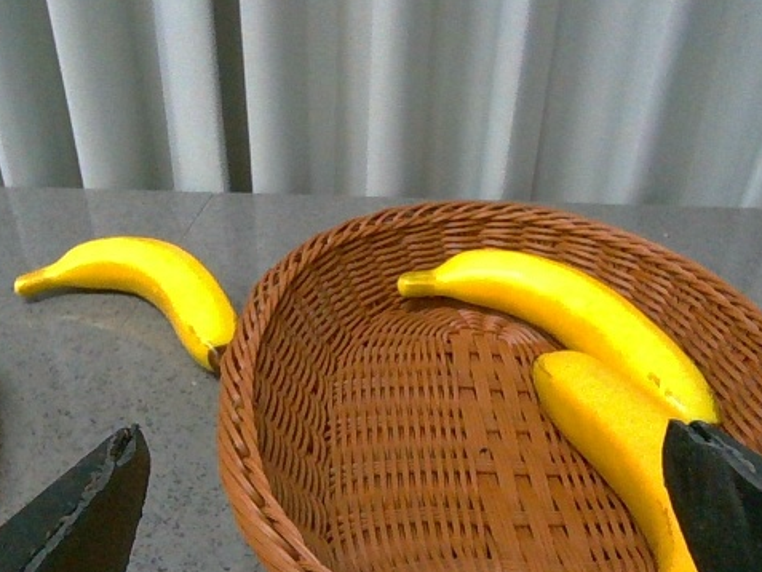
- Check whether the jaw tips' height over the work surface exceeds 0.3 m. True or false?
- False.
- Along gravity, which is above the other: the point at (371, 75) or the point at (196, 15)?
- The point at (196, 15).
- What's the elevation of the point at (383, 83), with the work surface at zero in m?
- 0.106 m.
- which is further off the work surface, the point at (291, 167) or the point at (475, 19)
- The point at (475, 19).
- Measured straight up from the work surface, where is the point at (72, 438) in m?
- 0.000 m.
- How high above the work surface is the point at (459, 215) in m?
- 0.066 m.
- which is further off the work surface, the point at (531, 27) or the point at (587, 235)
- The point at (531, 27).
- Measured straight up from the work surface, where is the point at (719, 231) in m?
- 0.000 m.
